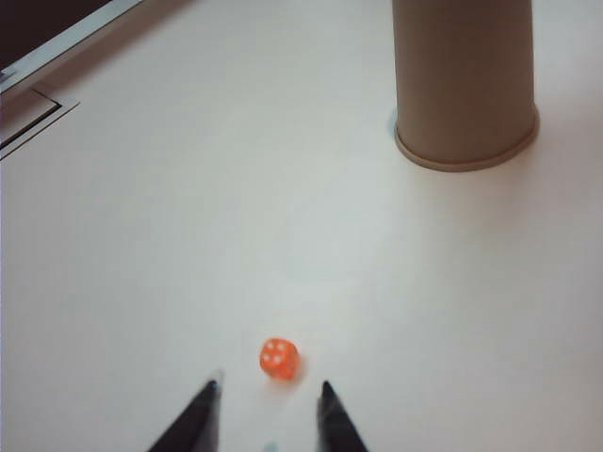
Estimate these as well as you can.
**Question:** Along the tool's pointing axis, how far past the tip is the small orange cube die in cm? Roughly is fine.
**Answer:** About 5cm

